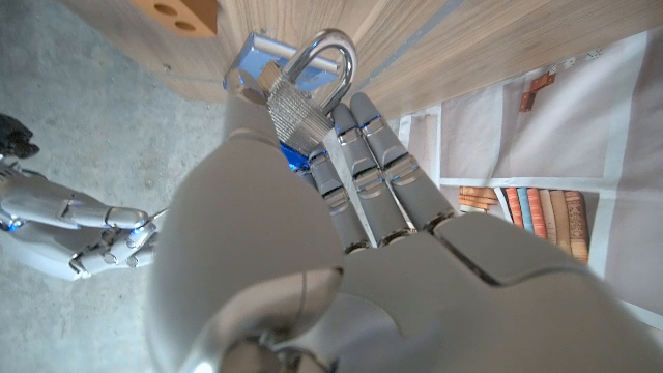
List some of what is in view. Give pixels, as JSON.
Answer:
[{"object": "padlock", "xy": [306, 93]}]

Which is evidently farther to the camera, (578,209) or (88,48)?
(88,48)

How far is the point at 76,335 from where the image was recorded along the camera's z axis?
746mm

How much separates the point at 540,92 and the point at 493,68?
0.09 metres

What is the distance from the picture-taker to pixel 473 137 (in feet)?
1.84

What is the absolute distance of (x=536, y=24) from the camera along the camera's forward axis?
0.29 metres

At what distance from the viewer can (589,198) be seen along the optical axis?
0.35 metres

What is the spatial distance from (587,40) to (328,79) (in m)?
0.39

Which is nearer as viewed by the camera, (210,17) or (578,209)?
(210,17)

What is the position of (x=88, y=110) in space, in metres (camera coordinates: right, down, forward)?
(-0.716, -0.227, 0.694)

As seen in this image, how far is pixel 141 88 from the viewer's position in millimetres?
721

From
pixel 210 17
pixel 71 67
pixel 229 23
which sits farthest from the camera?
pixel 71 67

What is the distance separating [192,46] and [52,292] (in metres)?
0.87

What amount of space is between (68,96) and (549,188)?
3.972 ft

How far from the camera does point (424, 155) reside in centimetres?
74.4

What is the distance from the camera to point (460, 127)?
602 millimetres

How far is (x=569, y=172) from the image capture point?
380mm

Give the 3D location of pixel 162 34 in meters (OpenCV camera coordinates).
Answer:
(-0.263, -0.232, 0.369)
